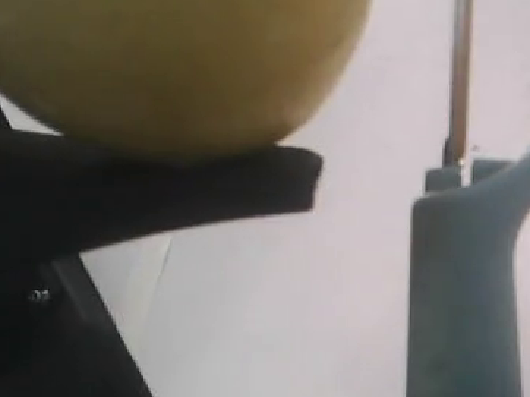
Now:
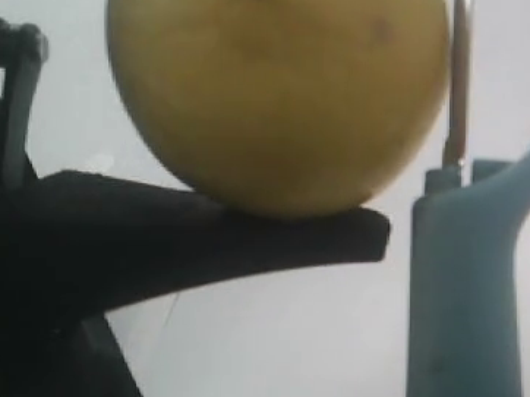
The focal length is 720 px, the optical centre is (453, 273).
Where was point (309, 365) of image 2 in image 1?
[308, 327]
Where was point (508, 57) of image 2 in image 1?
out of view
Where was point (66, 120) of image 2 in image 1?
hidden
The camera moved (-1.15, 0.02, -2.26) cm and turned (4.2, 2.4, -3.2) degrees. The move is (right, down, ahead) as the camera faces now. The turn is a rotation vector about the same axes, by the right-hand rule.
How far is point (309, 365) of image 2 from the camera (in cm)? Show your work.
Match in image 1: (308, 327)
Lens distortion: small
With the camera's turn undone = (308, 327) rotated by (-4.2, -2.4, 3.2) degrees = (271, 372)
Disparity in x = 271 - 309 = -38 px
Pixels from centre = 271 - 453 = -182 px
Depth = (focal length * move right - pixels from centre * move ahead) / disparity = (720 * (-1.15) - (-182) * (-2.26)) / (-38) = (-828 - 411.32) / (-38) = -1239.32 / (-38) = 32.6 cm
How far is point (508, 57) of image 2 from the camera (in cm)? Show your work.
Match in image 1: out of view, so can't triangulate
Estimated depth ≈ 33.6 cm
